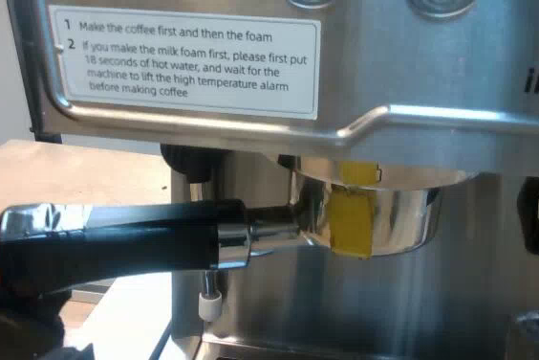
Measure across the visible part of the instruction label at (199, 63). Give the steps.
Real span: about 7.1 cm
Endpoints: (56, 55), (318, 71)
Span in the image = sqrt((318 - 56)^2 + (71 - 55)^2) = 262 px
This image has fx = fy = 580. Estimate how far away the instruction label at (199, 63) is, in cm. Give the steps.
Distance = focal length * real span / span in the image = 580 * 7.1 / 262 = 15.7 cm
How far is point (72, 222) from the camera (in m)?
0.212
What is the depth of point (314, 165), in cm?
19.0
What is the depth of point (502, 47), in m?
0.141
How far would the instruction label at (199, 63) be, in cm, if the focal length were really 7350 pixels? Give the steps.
Distance = focal length * real span / span in the image = 7350 * 7.1 / 262 = 199.2 cm
